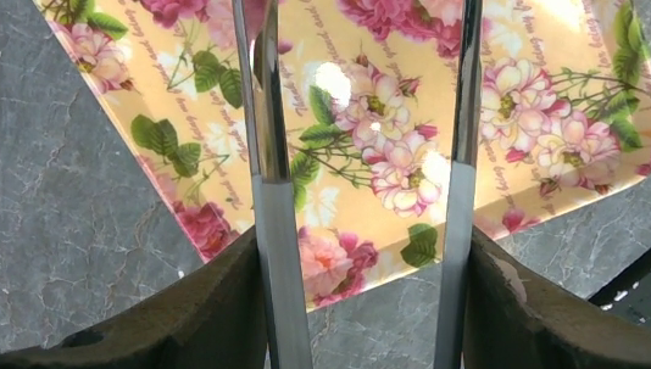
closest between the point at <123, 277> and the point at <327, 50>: The point at <327, 50>.
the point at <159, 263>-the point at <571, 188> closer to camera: The point at <571, 188>.
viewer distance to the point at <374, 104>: 228 mm.
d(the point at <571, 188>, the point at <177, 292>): 180 mm.
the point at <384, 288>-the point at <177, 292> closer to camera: The point at <177, 292>.
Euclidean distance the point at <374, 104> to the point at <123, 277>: 167 mm.
